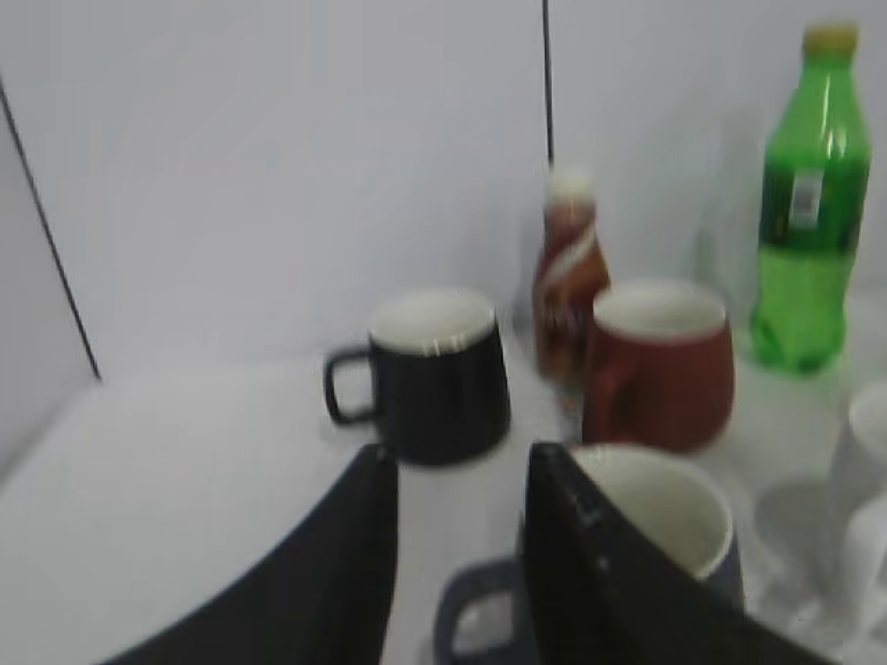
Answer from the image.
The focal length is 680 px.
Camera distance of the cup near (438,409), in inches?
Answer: 15.8 in
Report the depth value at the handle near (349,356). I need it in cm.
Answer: 41.7 cm
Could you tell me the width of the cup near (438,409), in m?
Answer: 0.112 m
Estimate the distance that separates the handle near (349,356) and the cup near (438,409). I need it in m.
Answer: 0.064 m
